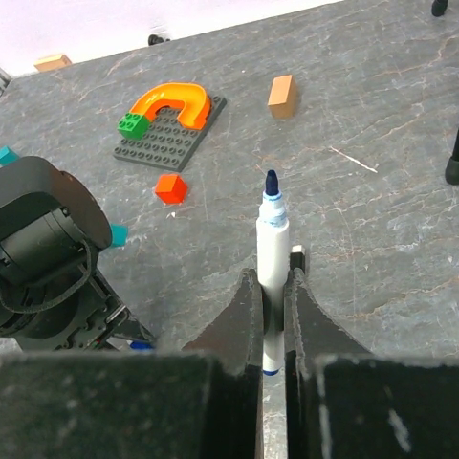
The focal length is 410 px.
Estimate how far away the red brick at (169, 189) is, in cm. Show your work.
Real size ≈ 3.9 cm
Edges: (154, 189), (187, 189)
Apparent size = 187 - 154 = 33 px
Depth = focal length * real size / apparent size = 410 * 3.9 / 33 = 48.5 cm
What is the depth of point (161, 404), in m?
0.032
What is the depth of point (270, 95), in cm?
55.1
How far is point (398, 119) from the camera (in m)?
0.459
